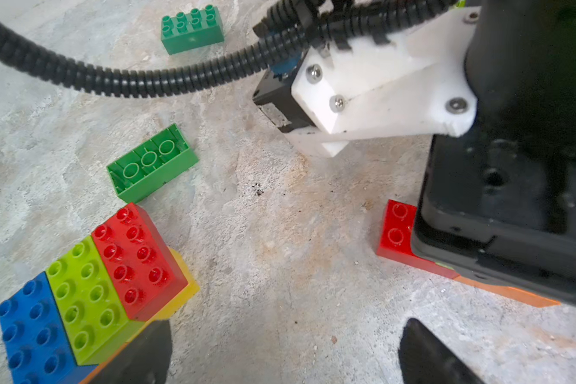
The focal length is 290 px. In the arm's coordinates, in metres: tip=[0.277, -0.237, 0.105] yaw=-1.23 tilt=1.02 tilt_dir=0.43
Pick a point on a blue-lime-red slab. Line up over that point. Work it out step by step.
Blue-lime-red slab: at (85, 297)
Going straight down, the gripper lands at: (307, 338)
Offset right in the image ≈ -0.126 m
Offset up in the image ≈ 0.019 m
Image right, in the arm's axes = (cos(yaw), sin(yaw)) = (cos(-1.23), sin(-1.23)) = (0.334, -0.942)
Image up, in the arm's axes = (-sin(yaw), cos(yaw)) = (0.942, 0.334)
Move = offset right × image right + offset up × image up = -0.126 × (0.334, -0.942) + 0.019 × (0.942, 0.334) = (-0.024, 0.125) m
Target = tip + move = (0.277, -0.237) + (-0.024, 0.125) = (0.253, -0.112) m
Distance to move = √((-0.024)² + 0.125²) = 0.127 m
Lined up to begin with (within 0.02 m)? 0.127 ≥ 0.02, so no
